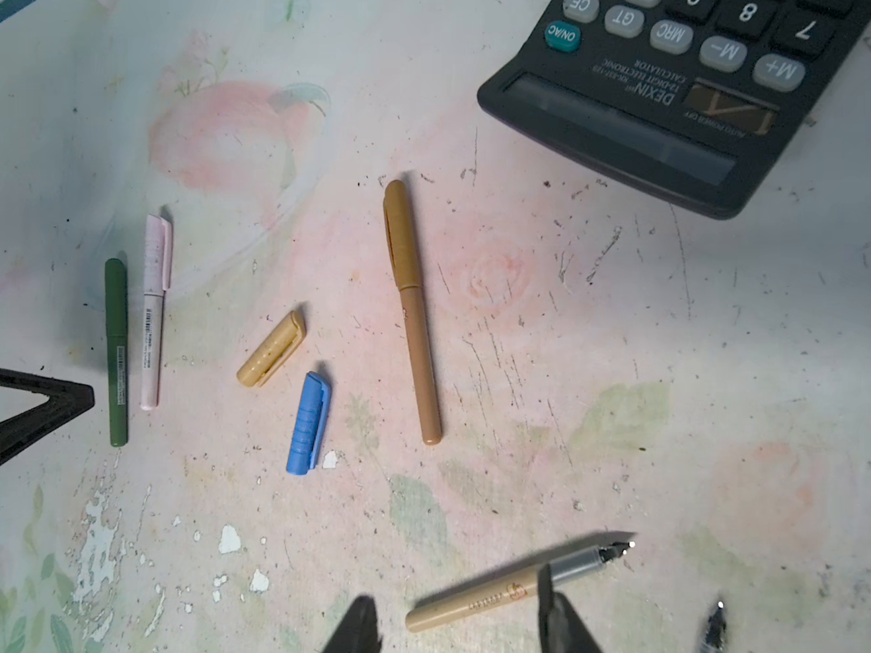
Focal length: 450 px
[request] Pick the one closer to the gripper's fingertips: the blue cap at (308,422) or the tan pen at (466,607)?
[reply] tan pen
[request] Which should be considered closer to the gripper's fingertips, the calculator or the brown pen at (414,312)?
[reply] brown pen
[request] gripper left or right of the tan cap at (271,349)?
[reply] right
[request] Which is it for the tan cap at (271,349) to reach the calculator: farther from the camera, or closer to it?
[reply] closer
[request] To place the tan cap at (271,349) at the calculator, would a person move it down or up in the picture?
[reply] up
